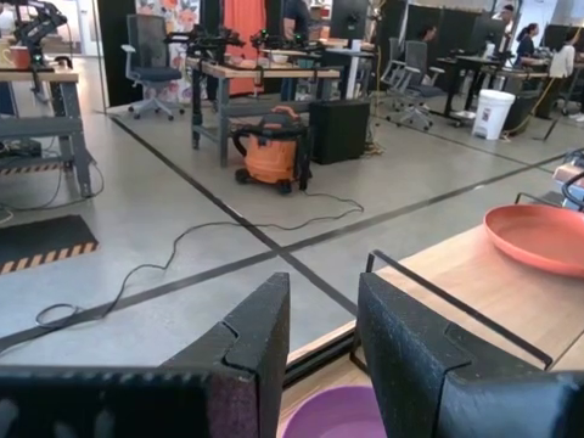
Give me the range from the camera to the surface at <477, 217>. 3.2 m
Find the depth of the surface at <341, 205>. 3.2 m
Depth estimate for the surface at <5, 79>, please. 2.2 m
